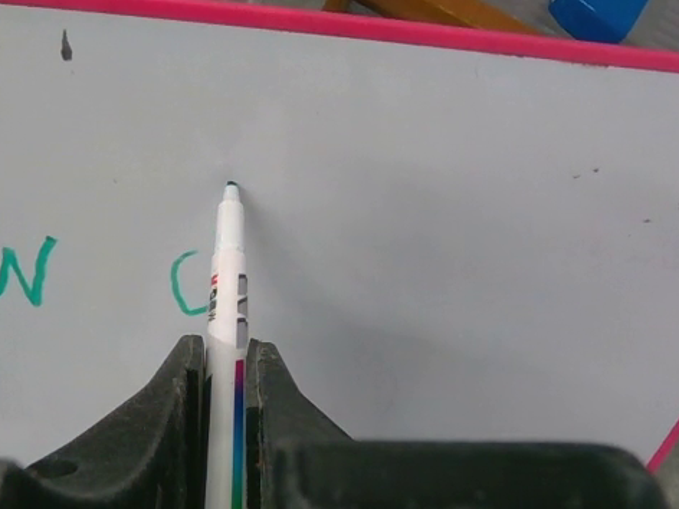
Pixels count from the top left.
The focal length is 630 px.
<question>What distance is the white marker near [226, 282] from the camera at?
(a) 15.6cm
(b) 8.1cm</question>
<answer>a</answer>
<question>Give me the range from the camera to the small curved green stroke near [176, 283].
(a) 127.6cm
(b) 38.0cm
(c) 20.7cm
(d) 69.6cm</question>
<answer>c</answer>
<question>Is it the case that pixel [170, 108] is closer to the camera than pixel [635, 164]?
(a) No
(b) Yes</question>
<answer>b</answer>
<question>how far away is pixel [279, 342] from the camera in this shot
(a) 22.9cm
(b) 36.4cm
(c) 14.4cm</question>
<answer>a</answer>
